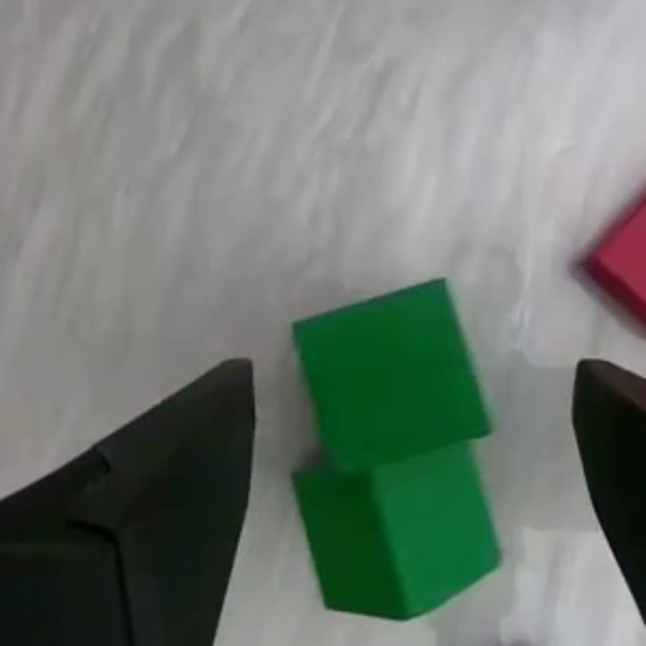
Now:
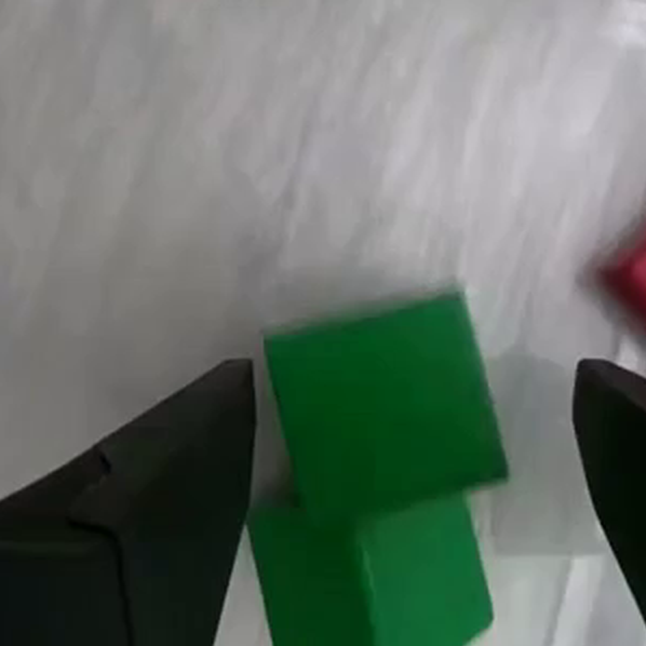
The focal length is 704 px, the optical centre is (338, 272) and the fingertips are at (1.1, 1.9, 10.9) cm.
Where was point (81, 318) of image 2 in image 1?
[149, 322]
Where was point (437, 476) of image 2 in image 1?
[441, 435]
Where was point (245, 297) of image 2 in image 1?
[280, 299]
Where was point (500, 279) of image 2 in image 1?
[493, 276]
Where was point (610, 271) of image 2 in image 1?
[588, 262]
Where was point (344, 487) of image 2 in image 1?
[358, 439]
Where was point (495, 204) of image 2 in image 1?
[486, 212]
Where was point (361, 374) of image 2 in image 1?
[366, 353]
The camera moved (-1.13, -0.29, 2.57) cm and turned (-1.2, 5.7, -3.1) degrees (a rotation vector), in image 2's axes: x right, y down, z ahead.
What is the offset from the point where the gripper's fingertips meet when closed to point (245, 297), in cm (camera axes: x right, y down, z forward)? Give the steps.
In image 1: (280, 299)
Lens distortion: small
With the camera's turn undone = (280, 299) rotated by (1.2, -5.7, 3.1) degrees = (208, 279)
Shift in x = 208 - 245 = -37 px
Pixels from centre = 208 - 338 = -130 px
Depth = (focal length * move right - pixels from centre * move ahead) / shift = (704 * (-1.13) - (-130) * 2.57) / (-37) = (-795.52 - (-334.1)) / (-37) = -461.42 / (-37) = 12.5 cm
Right of the camera = (x - centre x) * depth / focal length = (245 - 338) * 12.5 / 704 = -1.7 cm
Down from the camera = (y - centre y) * depth / focal length = (297 - 272) * 12.5 / 704 = 0.4 cm
Offset = (right, down, depth) - fingertips = (-1.7, 0.4, 12.5) - (1.1, 1.9, 10.9) = (-2.8, -1.5, 1.6) cm
Between the fingers? no
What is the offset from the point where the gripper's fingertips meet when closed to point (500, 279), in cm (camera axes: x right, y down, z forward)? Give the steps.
In image 1: (493, 276)
Lens distortion: small
With the camera's turn undone = (493, 276) rotated by (1.2, -5.7, 3.1) degrees = (421, 268)
Shift in x = 421 - 500 = -79 px
Pixels from centre = 421 - 338 = 83 px
Depth = (focal length * move right - pixels from centre * move ahead) / shift = (704 * (-1.13) - 83 * 2.57) / (-79) = (-795.52 - 213.31) / (-79) = -1008.83 / (-79) = 12.8 cm
Right of the camera = (x - centre x) * depth / focal length = (500 - 338) * 12.8 / 704 = 2.9 cm
Down from the camera = (y - centre y) * depth / focal length = (279 - 272) * 12.8 / 704 = 0.1 cm
Offset = (right, down, depth) - fingertips = (2.9, 0.1, 12.8) - (1.1, 1.9, 10.9) = (1.8, -1.8, 1.9) cm
Between the fingers? no
